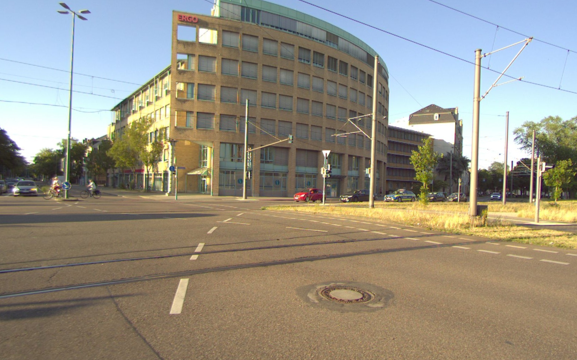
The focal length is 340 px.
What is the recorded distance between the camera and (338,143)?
54.9 metres

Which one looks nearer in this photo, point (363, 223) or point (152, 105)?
point (363, 223)

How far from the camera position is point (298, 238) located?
9.20 meters

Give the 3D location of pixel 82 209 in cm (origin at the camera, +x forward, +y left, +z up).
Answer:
(1650, 998, -138)

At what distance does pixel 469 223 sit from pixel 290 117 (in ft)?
122

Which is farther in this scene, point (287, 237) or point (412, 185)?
point (412, 185)

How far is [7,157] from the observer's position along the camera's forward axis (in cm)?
7896

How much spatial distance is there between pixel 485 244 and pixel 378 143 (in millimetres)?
59829

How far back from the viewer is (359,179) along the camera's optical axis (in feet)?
196

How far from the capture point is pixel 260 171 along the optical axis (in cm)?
4819

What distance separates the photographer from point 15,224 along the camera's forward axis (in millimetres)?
10204

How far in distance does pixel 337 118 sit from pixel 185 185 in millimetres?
26148

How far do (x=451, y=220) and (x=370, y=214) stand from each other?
3251mm

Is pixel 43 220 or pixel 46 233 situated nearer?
pixel 46 233

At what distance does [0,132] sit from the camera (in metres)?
78.3

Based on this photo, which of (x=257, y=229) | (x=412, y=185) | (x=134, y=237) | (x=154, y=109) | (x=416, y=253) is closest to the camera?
(x=416, y=253)

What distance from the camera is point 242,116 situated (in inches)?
1810

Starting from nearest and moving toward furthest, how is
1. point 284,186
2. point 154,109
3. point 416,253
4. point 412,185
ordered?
point 416,253, point 284,186, point 154,109, point 412,185

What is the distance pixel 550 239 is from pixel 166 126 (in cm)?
4967

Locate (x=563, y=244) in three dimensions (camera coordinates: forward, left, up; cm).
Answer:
(972, -772, -175)

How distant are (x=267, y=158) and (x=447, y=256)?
138 ft

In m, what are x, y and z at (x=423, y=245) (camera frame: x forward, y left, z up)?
(8.90, -3.48, -1.62)

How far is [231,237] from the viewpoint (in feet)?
29.2
